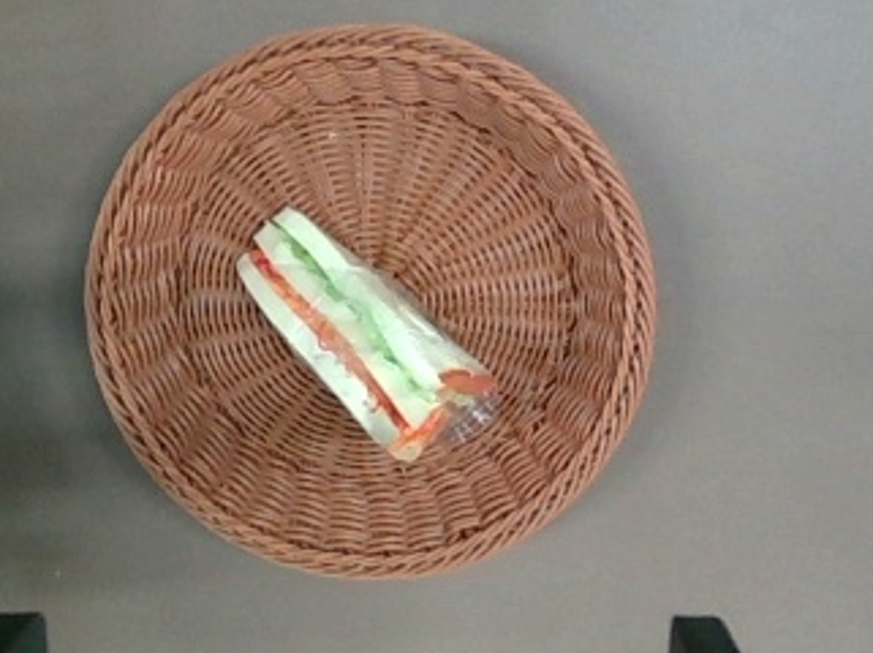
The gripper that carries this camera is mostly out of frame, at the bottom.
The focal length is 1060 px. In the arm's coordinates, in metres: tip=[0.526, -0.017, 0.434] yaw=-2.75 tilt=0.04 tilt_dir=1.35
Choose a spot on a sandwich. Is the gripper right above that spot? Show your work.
Sandwich: at (363, 336)
Going straight down, the gripper lands at: (434, 240)
Offset right in the picture: about -0.033 m
Offset up in the picture: about -0.034 m
Picture right, in the arm's axes = (cos(yaw), sin(yaw)) = (cos(-2.75), sin(-2.75)) = (-0.924, -0.382)
Picture up, in the arm's axes = (-sin(yaw), cos(yaw)) = (0.382, -0.924)
Move = offset right * picture right + offset up * picture up = -0.033 * (-0.924, -0.382) + (-0.034) * (0.382, -0.924) = (0.018, 0.044) m
New position = tip + move = (0.526, -0.017) + (0.018, 0.044) = (0.544, 0.027) m
Length of the move = sqrt(0.018^2 + 0.044^2) = 0.048 m
Lined up (within 0.02 m)? 0.048 >= 0.02, so no
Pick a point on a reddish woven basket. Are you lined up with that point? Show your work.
Reddish woven basket: at (197, 199)
Going straight down, the gripper lands at: (434, 240)
Offset right in the picture: about -0.129 m
Offset up in the picture: about 0.023 m
Picture right, in the arm's axes = (cos(yaw), sin(yaw)) = (cos(-2.75), sin(-2.75)) = (-0.924, -0.382)
Picture up, in the arm's axes = (-sin(yaw), cos(yaw)) = (0.382, -0.924)
Move = offset right * picture right + offset up * picture up = -0.129 * (-0.924, -0.382) + 0.023 * (0.382, -0.924) = (0.128, 0.028) m
New position = tip + move = (0.526, -0.017) + (0.128, 0.028) = (0.654, 0.011) m
Length of the move = sqrt(0.128^2 + 0.028^2) = 0.131 m
Lined up (within 0.02 m)? 0.131 >= 0.02, so no
